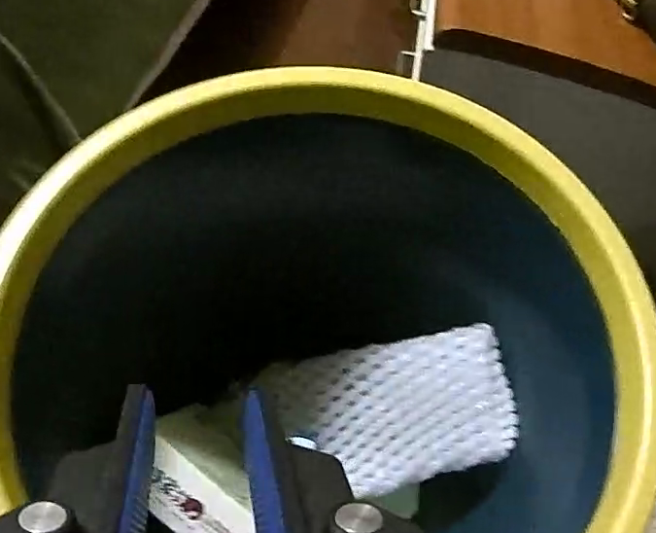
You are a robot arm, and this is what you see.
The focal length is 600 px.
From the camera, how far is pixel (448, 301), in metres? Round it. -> 0.28
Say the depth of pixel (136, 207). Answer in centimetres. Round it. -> 23
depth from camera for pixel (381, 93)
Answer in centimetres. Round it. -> 23
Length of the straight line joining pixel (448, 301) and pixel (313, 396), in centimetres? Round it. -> 9
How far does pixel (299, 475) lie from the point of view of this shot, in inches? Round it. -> 4
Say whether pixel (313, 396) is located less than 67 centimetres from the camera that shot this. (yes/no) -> Yes
